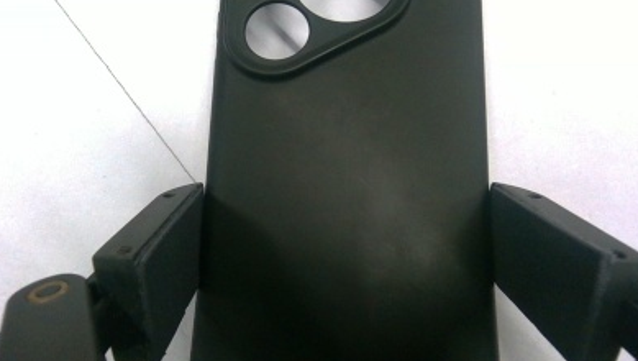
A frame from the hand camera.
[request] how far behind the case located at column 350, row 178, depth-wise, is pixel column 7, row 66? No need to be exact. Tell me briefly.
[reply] Depth difference is 1 inch.
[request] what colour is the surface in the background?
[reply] White
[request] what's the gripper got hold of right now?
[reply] It has a phone case between its two fingers.
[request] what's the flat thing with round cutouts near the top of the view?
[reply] A phone case
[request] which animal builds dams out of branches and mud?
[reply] Beavers build dams out of branches and mud.
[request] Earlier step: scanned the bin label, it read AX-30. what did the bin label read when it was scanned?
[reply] The bin label read AX-30.
